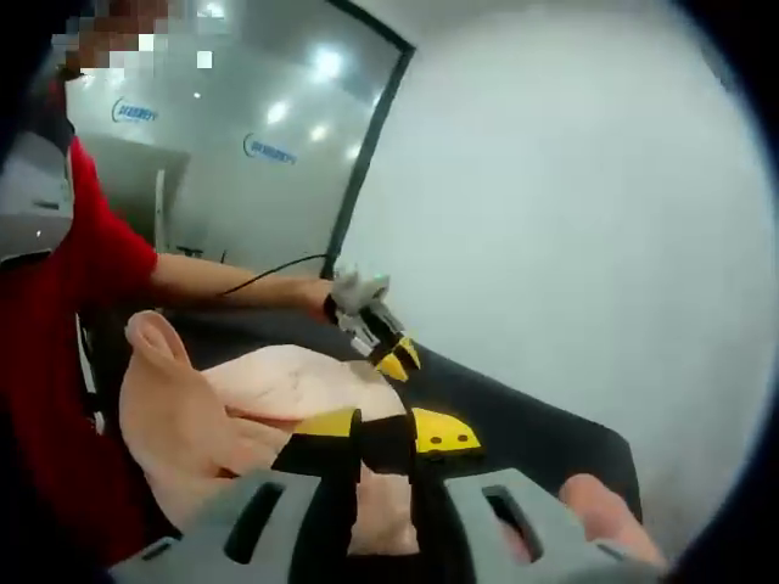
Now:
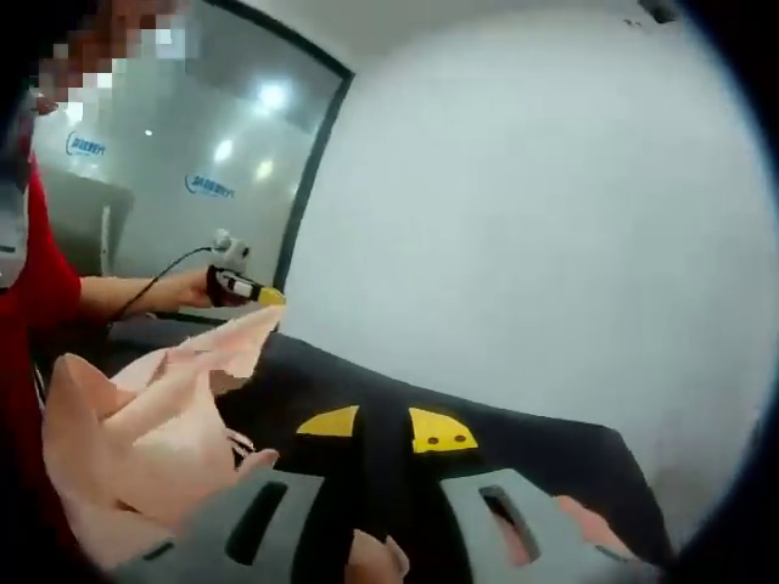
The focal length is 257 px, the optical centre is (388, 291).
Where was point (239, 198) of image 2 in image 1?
[299, 164]
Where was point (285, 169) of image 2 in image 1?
[343, 135]
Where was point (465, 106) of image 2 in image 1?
[529, 96]
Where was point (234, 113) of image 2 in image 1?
[289, 79]
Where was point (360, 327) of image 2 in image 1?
[410, 299]
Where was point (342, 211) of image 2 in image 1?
[401, 183]
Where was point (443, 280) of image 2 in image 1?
[495, 265]
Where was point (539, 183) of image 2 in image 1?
[595, 187]
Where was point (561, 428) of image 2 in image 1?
[577, 424]
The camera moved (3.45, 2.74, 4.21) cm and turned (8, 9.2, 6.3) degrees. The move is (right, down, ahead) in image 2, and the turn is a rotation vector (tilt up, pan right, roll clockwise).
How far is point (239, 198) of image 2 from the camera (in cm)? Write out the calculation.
Match in image 1: (299, 164)
Lens distortion: too large to triangulate
Depth by eye ≈ 89.4 cm
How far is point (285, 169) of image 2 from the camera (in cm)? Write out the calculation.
Match in image 1: (343, 135)
Lens distortion: too large to triangulate
Depth by eye ≈ 104.4 cm
